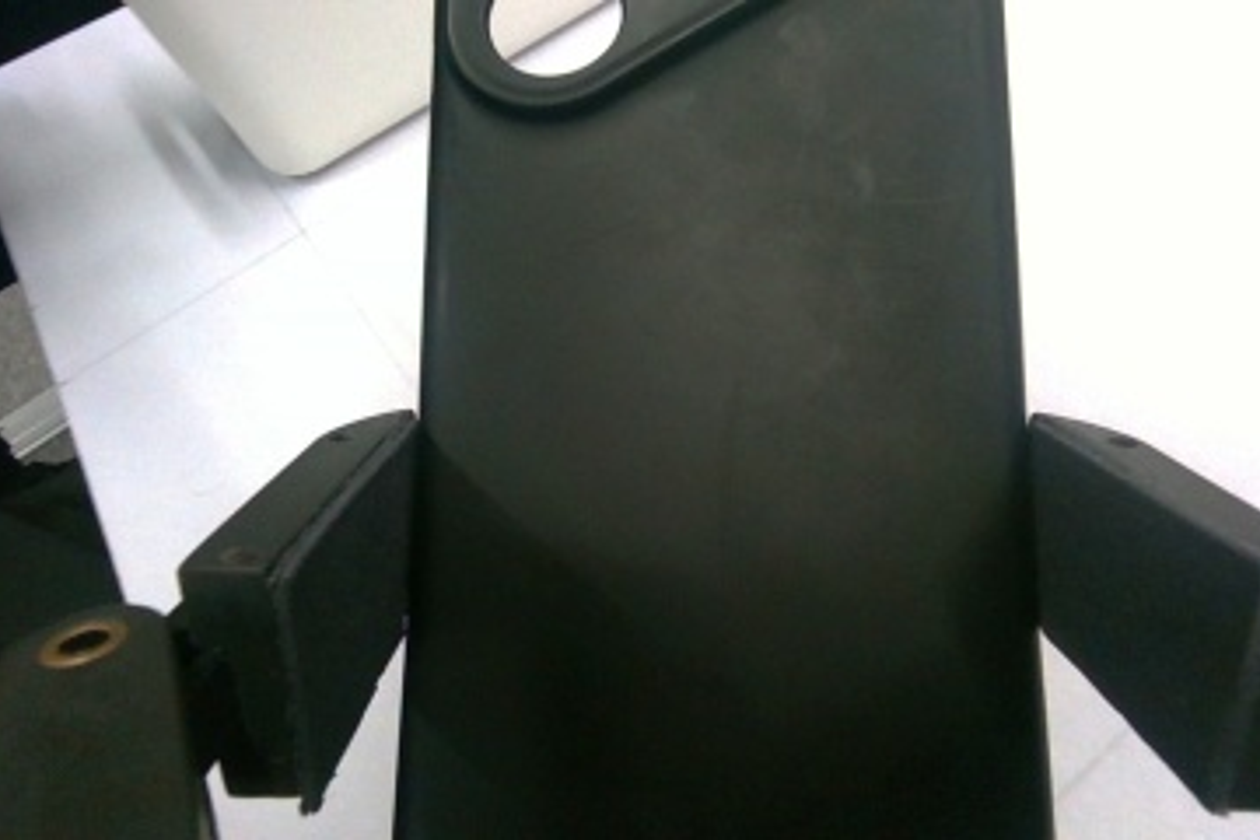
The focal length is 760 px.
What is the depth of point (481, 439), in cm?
7.9
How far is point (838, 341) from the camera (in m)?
0.082
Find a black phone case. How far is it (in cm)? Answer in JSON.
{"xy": [722, 656], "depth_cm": 8.0}
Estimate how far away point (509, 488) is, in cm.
7.9
